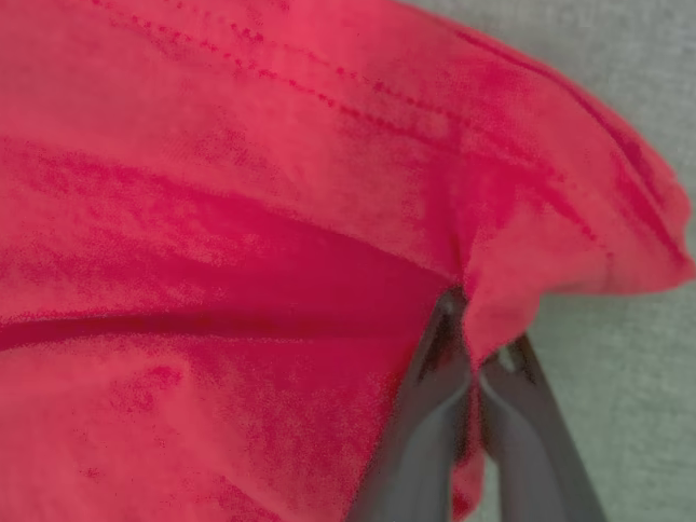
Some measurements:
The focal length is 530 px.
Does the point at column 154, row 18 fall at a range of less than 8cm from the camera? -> No
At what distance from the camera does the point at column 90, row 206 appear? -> 11.1cm
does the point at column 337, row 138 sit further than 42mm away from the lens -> Yes
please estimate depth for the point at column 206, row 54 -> 10.3cm
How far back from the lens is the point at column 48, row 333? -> 11.5cm
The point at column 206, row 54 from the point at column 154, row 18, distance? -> 1.1cm
